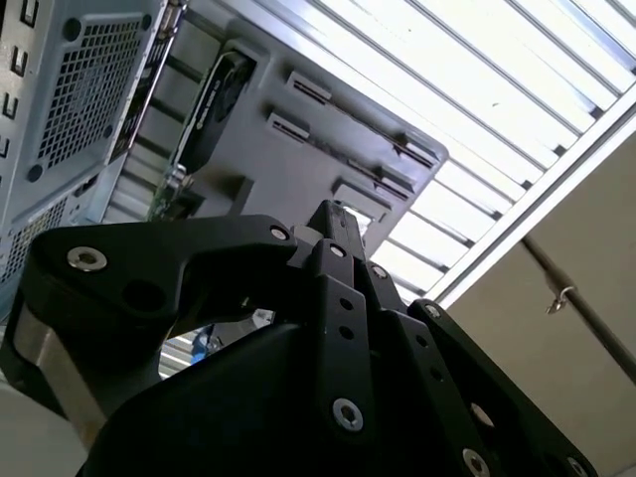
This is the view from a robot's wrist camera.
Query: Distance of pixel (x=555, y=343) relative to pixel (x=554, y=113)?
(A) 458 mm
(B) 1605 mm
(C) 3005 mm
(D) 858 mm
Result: (B)
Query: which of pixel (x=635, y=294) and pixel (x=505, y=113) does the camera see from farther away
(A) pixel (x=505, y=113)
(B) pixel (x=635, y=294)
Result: (B)
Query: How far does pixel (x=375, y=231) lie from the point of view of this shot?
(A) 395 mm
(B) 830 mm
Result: (A)
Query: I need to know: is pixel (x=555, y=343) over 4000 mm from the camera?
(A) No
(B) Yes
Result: (A)
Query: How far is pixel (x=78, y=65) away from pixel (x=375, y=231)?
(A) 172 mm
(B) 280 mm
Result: (B)
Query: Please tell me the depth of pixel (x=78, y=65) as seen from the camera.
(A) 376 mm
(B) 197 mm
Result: (B)
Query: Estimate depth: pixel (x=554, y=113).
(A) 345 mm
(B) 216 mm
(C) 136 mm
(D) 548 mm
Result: (A)
